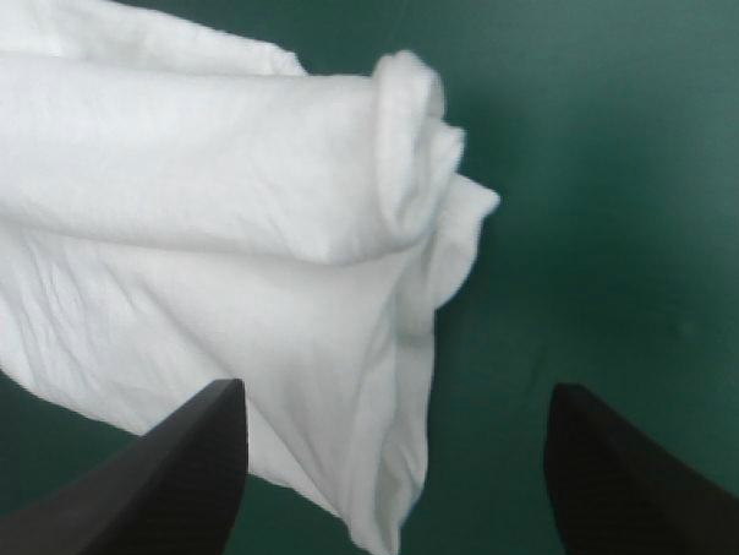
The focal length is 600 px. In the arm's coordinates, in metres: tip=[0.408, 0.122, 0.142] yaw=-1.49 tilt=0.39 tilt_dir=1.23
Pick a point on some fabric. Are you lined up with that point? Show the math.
Fabric: at (222, 213)
Going straight down, the gripper lands at: (465, 338)
Offset right in the picture ≈ -0.053 m
Offset up in the picture ≈ 0.037 m
Picture right, in the arm's axes = (cos(yaw), sin(yaw)) = (cos(-1.49), sin(-1.49)) = (0.081, -0.997)
Picture up, in the arm's axes = (-sin(yaw), cos(yaw)) = (0.997, 0.081)
Move = offset right × picture right + offset up × picture up = -0.053 × (0.081, -0.997) + 0.037 × (0.997, 0.081) = (0.033, 0.056) m
New position = tip + move = (0.408, 0.122) + (0.033, 0.056) = (0.441, 0.178) m
Distance to move = √(0.033² + 0.056²) = 0.065 m
Lined up (within 0.02 m)? 0.065 ≥ 0.02, so no
